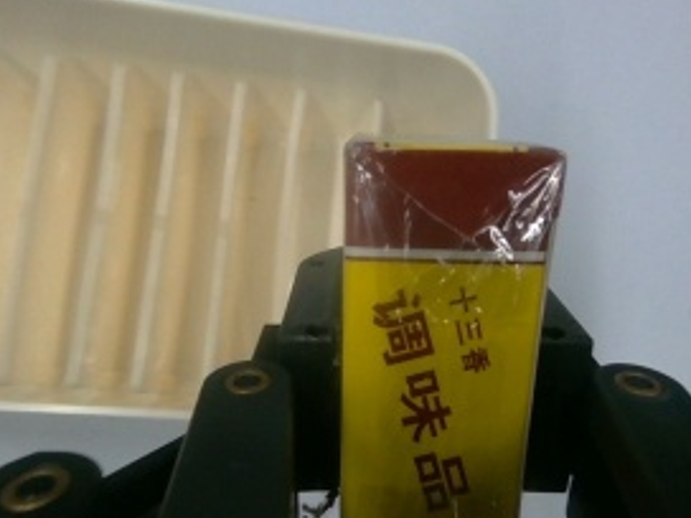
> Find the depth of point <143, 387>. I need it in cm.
24.9 cm.
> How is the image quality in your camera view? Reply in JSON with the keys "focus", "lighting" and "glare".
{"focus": "slightly soft", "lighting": "somewhat dim", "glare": "shiny reflections on the clear wrap"}
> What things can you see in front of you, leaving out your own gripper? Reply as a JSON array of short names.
["yellow and dark red box in clear wrap", "cream ridged tray", "pale plain surface"]
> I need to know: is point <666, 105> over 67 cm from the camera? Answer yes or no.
No.
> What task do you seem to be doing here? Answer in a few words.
Gripping and moving a packaged item
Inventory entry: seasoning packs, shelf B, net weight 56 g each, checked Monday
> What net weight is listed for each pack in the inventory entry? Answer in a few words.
56 g
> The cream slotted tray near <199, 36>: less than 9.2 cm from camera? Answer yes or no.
No.
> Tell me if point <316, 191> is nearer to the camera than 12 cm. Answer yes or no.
No.
